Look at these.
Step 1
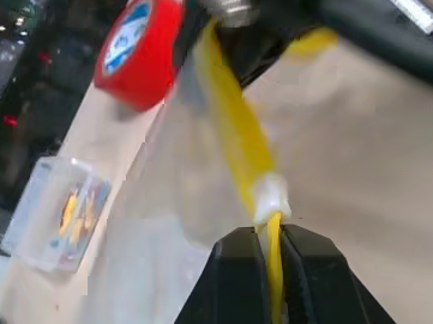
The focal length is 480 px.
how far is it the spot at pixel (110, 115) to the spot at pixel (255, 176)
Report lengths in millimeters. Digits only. 438
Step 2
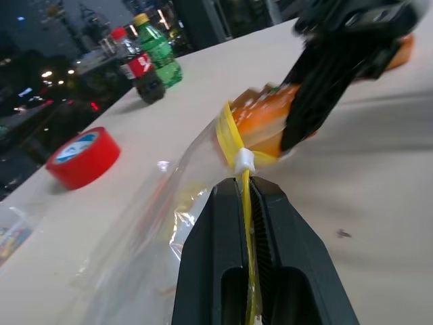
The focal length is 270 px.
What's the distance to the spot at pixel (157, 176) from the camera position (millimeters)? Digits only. 339
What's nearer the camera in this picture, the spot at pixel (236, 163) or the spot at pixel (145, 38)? spot at pixel (236, 163)
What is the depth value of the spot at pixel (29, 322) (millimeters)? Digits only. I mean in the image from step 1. 455
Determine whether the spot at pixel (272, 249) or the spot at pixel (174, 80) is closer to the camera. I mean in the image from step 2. spot at pixel (272, 249)
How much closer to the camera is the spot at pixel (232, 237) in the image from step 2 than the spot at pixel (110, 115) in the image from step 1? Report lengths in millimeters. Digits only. 456
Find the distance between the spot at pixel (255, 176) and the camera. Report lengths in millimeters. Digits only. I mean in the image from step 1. 104
